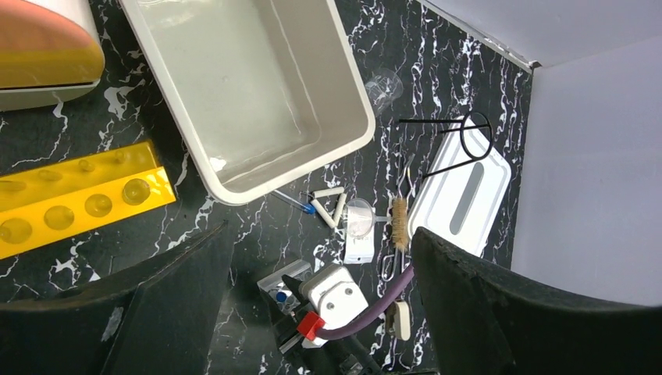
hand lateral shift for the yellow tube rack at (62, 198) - Left: 9.3 inches
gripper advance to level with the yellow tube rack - 4.2 inches
